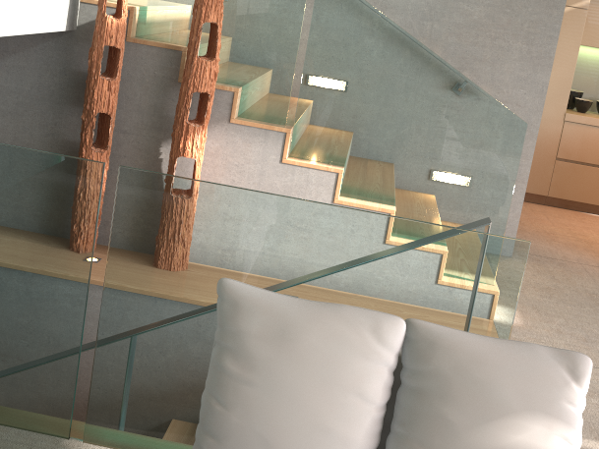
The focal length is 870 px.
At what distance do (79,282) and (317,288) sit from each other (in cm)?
79

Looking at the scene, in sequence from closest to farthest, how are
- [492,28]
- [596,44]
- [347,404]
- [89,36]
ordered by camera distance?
[347,404] → [89,36] → [492,28] → [596,44]

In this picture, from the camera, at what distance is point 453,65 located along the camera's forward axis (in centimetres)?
598

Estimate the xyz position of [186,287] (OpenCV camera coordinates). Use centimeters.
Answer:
(-37, 20, 289)

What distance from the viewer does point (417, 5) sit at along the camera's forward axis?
5895 millimetres

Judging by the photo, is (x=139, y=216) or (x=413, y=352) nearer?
(x=413, y=352)

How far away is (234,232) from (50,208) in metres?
0.61

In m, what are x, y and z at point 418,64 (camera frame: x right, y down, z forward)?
(0.65, -0.88, 4.70)

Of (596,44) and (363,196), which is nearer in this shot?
(363,196)

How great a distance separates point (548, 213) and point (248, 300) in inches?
244

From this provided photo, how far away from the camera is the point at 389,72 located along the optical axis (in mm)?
4729

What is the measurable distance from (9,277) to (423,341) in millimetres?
1480

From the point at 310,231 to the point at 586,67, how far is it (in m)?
6.49

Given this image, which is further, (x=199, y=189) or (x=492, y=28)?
(x=492, y=28)

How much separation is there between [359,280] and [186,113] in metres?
2.10

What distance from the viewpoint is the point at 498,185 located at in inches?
190

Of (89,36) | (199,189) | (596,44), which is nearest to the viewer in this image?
(199,189)

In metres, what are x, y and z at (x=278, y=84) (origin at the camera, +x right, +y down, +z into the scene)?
(-0.12, -0.78, 4.81)

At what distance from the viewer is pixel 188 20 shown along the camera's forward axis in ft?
15.6

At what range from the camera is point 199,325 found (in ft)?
9.56

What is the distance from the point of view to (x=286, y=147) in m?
4.80

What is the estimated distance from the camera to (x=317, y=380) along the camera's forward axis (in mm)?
2149

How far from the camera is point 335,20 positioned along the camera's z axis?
4.68 meters
